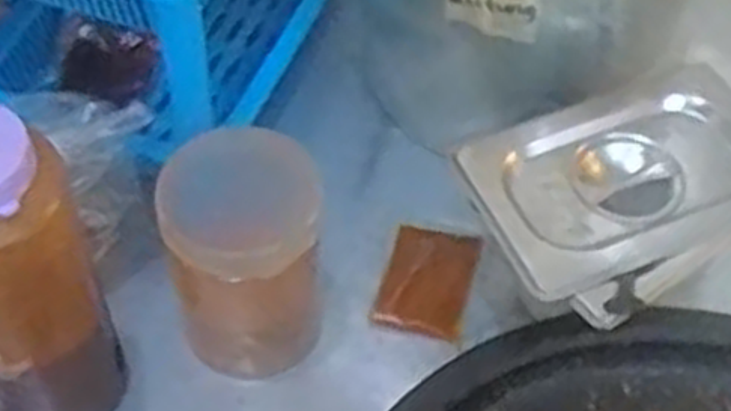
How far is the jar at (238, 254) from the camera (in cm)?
63.4
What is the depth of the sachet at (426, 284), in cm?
70.9
